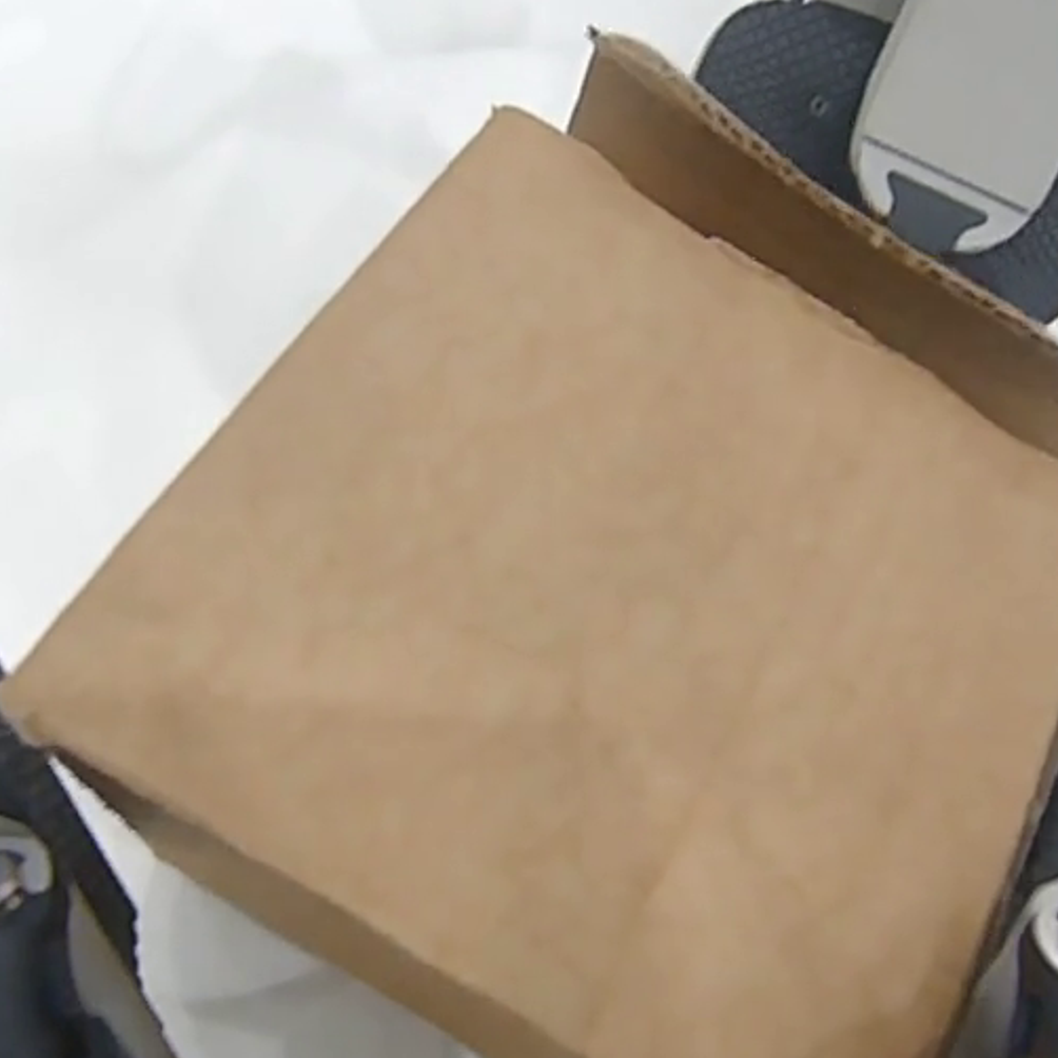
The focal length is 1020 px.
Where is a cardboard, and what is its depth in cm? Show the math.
Location: (612, 645)
Edges: (273, 370), (1021, 847)
Apparent size = √((1021 - 273)² + (847 - 370)²) = 887 px
Physical size ≈ 8.2 cm
Distance from the camera = focal length × physical size / apparent size = 1020 × 8.2 / 887 = 9.4 cm
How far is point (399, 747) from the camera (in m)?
0.08
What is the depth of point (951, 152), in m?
0.11
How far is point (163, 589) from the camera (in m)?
0.09
